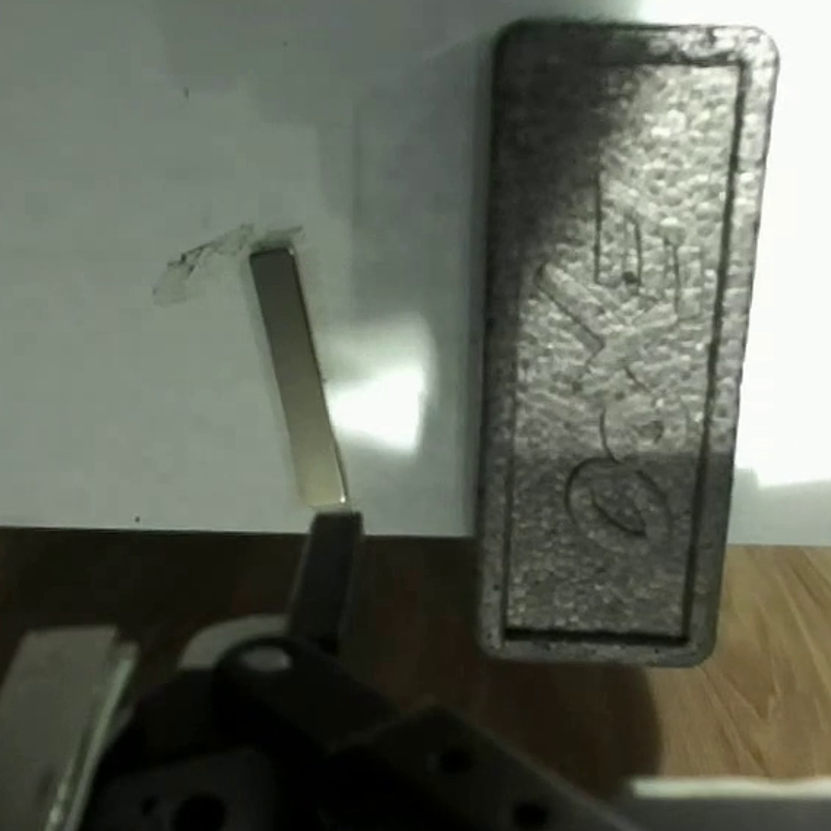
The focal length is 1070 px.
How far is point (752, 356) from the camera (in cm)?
21.5
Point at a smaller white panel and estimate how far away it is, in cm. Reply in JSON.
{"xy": [44, 392], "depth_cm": 24.8}
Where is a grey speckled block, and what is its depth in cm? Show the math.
Pixel: (618, 337)
Edges: (608, 663), (635, 26)
Apparent size = sqrt((635 - 608)**2 + (663 - 26)**2) = 638 px
Actual size ~ 11.5 cm
Depth = focal length * actual size / apparent size = 1070 * 11.5 / 638 = 19.3 cm
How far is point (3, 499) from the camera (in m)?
0.252
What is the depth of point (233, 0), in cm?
22.1
